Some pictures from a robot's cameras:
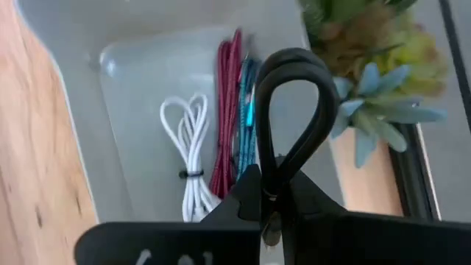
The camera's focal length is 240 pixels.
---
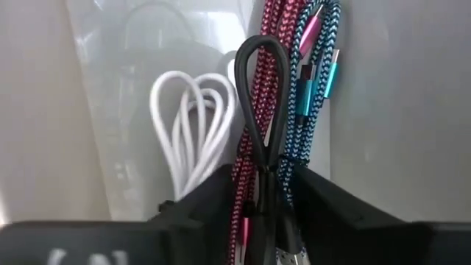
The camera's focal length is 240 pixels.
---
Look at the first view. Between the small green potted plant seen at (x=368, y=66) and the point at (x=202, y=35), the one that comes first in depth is the small green potted plant seen at (x=368, y=66).
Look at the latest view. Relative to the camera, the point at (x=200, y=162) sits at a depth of 10 centimeters.
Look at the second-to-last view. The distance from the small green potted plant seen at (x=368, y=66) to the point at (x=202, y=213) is 14 centimeters.
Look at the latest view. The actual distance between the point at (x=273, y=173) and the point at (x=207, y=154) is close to 3 centimeters.
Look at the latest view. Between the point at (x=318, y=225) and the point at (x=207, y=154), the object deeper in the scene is the point at (x=207, y=154).
